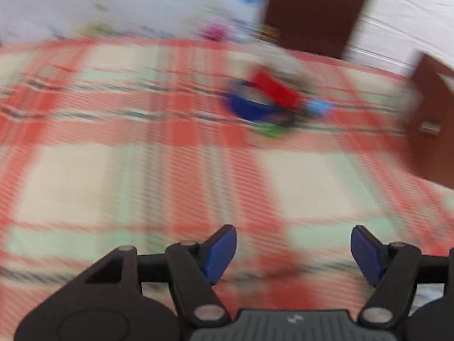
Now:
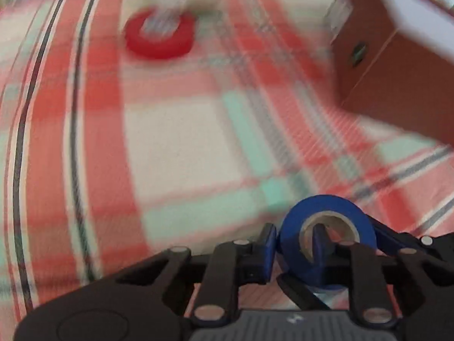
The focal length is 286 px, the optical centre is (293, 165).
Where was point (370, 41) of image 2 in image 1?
[437, 118]
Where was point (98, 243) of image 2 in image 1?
[254, 249]
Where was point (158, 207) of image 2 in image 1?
[300, 228]
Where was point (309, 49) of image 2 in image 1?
[383, 127]
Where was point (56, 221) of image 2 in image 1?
[205, 229]
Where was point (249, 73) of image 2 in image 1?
[346, 140]
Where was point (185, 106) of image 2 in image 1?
[305, 159]
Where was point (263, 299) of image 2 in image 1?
hidden
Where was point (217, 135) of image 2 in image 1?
[334, 182]
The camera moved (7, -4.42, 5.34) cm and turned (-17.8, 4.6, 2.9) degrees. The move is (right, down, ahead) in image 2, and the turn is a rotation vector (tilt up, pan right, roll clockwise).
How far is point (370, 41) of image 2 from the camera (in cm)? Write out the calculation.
In image 1: (437, 118)
Lens distortion: too large to triangulate
Estimated depth ~ 21.5 cm
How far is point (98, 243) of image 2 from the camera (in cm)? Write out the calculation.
In image 1: (254, 249)
Lens distortion: too large to triangulate
Estimated depth ~ 13.1 cm
